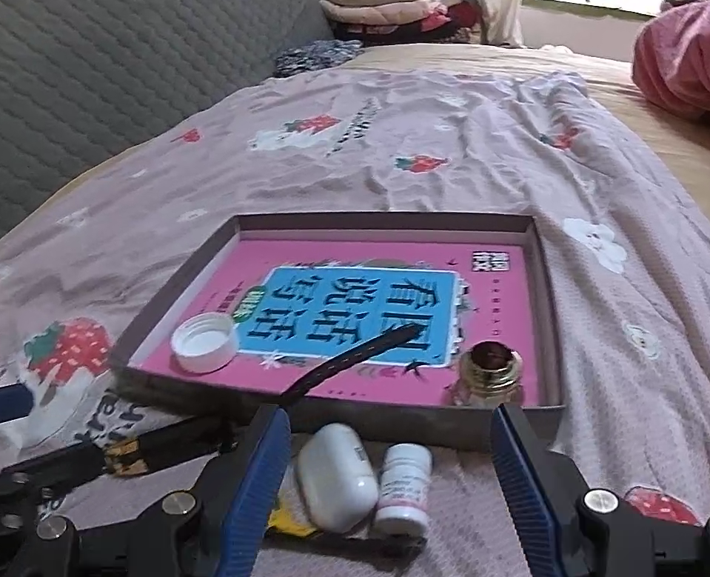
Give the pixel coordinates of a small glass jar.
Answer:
(491, 371)

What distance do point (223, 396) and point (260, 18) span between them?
142.8cm

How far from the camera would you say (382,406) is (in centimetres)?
23.3

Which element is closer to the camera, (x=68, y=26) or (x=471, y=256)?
(x=471, y=256)

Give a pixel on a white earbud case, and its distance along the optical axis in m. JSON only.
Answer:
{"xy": [335, 482], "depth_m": 0.217}

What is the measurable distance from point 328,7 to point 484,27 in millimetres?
995

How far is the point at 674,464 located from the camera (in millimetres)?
201

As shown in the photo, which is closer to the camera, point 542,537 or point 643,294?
point 542,537

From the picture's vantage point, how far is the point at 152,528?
6.8 centimetres

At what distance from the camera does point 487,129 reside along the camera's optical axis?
657mm

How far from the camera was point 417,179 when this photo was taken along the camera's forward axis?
54.8 cm

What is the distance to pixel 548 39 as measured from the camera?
7.721 feet

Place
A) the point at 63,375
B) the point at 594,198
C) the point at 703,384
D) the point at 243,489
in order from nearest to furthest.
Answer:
the point at 243,489 < the point at 703,384 < the point at 63,375 < the point at 594,198

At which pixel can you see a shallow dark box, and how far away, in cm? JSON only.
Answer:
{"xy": [324, 223], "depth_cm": 44.1}

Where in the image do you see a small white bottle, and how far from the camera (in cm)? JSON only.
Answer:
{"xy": [406, 486], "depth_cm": 21.1}

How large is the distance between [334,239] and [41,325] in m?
0.315

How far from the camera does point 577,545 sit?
2.51 inches

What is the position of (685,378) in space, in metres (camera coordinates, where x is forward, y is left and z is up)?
(0.256, -0.234, -0.064)

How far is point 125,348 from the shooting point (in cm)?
31.0

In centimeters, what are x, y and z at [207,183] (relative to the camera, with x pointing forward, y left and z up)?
(61.6, 21.2, 15.0)

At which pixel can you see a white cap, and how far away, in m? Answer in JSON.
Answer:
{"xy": [206, 343], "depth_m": 0.323}

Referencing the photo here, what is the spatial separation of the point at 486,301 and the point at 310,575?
233 mm
